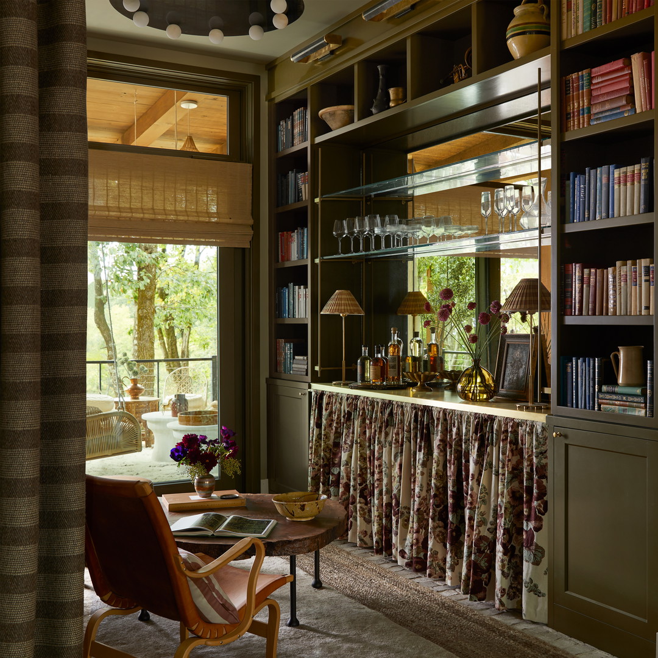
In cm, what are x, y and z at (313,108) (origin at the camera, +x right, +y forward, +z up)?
(-10, 466, 148)

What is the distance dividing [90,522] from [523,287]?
211 centimetres

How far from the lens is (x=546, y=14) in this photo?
3.12 metres

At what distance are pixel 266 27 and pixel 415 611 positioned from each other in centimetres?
273

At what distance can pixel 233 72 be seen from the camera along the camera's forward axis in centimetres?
505

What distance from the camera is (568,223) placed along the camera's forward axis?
2.87 metres

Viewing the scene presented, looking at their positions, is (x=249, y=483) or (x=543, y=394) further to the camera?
(x=249, y=483)

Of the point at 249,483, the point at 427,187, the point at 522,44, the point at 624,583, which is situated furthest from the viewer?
the point at 249,483

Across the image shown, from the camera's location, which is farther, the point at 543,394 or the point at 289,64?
the point at 289,64

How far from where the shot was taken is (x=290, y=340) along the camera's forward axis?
5078 mm

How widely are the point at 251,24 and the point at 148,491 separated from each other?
6.88 feet

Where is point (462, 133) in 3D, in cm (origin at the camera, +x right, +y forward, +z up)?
(78, 406, 115)

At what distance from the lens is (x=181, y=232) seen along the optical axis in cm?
490

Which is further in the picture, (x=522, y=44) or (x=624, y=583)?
(x=522, y=44)

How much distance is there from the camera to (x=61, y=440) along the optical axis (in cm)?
76

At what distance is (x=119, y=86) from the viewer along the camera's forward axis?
4.79 m

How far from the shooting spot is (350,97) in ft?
15.7

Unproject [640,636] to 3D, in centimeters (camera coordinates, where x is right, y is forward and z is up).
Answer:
(114, 254, -112)

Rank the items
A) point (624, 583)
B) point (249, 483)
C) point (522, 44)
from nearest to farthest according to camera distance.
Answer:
1. point (624, 583)
2. point (522, 44)
3. point (249, 483)

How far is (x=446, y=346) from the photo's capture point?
4.12 meters

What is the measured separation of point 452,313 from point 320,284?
38.2 inches

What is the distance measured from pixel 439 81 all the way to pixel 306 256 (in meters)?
1.48

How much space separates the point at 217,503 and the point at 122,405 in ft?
6.12
